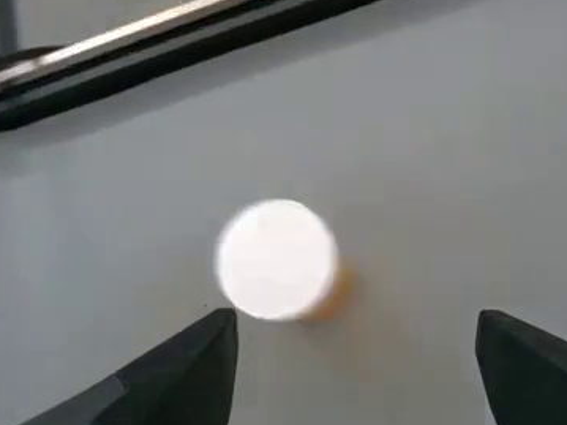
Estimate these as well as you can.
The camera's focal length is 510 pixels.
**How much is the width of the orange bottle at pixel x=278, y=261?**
I'd say 4.7 centimetres.

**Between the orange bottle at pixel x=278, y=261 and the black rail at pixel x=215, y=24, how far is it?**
I get 15.5 centimetres.

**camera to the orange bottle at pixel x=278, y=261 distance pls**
That's 18.8 centimetres.

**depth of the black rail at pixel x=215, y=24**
About 27.3 centimetres from the camera.

